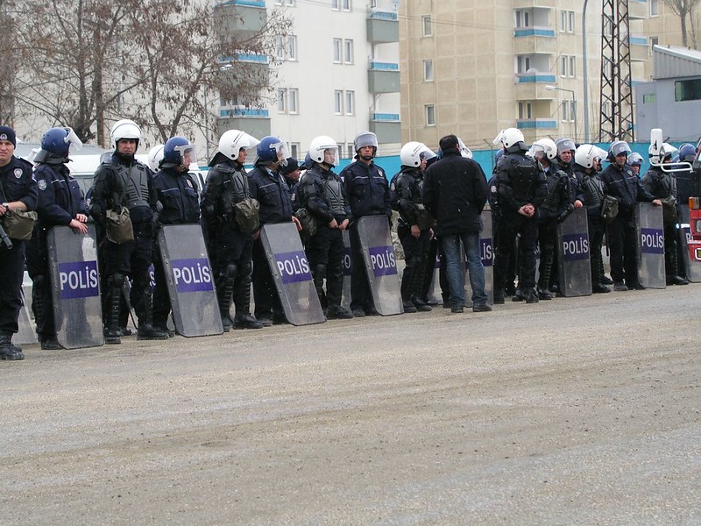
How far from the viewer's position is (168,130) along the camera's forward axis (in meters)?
35.0

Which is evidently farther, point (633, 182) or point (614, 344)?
point (633, 182)

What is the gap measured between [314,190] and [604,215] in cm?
499

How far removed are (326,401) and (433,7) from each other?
234 ft

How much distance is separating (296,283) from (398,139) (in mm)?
51036

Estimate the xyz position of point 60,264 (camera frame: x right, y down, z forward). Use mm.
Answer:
(-2804, 13, 13047)

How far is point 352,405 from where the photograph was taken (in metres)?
8.91

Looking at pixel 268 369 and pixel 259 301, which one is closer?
pixel 268 369

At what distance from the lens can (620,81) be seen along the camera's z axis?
184 feet

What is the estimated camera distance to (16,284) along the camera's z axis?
484 inches

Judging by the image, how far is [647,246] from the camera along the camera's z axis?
19203 millimetres

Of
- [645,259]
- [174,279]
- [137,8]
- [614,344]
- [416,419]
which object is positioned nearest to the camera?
[416,419]

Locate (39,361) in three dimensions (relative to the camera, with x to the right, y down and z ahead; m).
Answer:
(-2.75, 0.87, 11.98)

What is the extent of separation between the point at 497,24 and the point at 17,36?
49.0 metres

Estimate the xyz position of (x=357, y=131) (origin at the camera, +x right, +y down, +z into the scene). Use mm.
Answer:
(314, -6258, 64562)

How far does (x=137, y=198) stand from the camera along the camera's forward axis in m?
13.5

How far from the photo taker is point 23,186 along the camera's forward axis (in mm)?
12453

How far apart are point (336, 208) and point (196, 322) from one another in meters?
2.74

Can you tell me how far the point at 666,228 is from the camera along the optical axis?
1981cm

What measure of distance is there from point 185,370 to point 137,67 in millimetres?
23702

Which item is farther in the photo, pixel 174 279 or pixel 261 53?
pixel 261 53

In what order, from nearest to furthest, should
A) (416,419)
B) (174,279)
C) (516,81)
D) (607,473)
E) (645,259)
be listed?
(607,473)
(416,419)
(174,279)
(645,259)
(516,81)

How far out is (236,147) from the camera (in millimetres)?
14766
